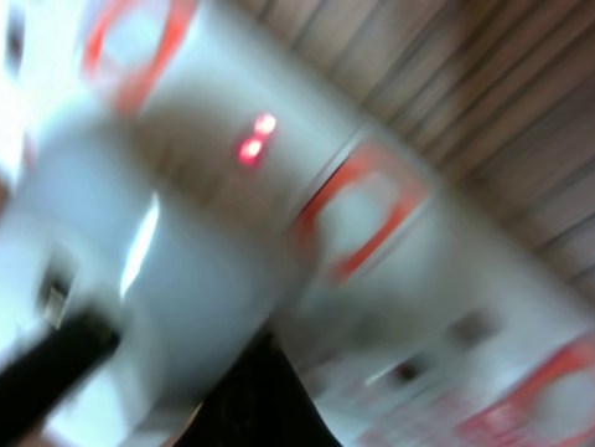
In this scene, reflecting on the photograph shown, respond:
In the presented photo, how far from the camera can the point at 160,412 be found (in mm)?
69

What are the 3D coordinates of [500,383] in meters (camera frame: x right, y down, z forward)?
(0.040, 0.032, 0.084)

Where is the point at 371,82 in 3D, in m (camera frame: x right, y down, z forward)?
(0.016, -0.031, 0.090)

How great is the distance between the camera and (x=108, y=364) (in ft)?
0.21

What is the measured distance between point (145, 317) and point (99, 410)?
0.02m

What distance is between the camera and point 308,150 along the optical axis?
0.255 feet

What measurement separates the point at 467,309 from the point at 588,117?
1.75 inches

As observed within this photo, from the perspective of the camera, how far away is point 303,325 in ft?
0.29

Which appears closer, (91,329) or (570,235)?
(91,329)

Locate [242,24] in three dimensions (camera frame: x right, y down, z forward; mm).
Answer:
(-11, -39, 79)

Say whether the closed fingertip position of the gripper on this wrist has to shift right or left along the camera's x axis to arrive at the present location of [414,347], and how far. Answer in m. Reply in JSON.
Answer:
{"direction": "right", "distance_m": 0.032}

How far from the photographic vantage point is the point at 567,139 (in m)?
0.09

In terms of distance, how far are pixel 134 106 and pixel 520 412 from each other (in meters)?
0.10

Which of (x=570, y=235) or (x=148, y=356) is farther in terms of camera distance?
(x=570, y=235)

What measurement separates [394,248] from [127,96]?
62 millimetres

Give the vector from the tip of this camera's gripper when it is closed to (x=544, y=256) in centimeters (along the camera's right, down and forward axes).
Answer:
(6.4, -2.7, 0.1)

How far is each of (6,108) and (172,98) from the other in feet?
0.15

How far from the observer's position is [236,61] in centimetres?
7.5

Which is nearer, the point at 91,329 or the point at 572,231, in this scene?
the point at 91,329

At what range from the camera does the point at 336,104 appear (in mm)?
79

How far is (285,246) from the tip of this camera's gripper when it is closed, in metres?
0.03

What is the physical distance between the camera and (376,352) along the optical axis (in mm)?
88

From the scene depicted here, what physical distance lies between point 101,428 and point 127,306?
2.9 cm

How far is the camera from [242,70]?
0.07m
